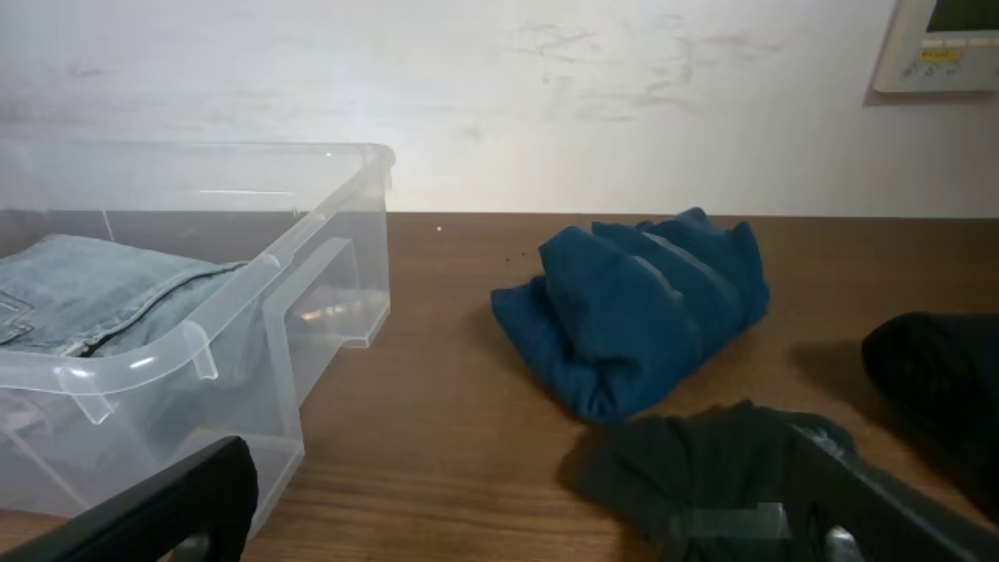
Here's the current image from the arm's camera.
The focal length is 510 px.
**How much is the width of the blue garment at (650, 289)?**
11.5 cm.

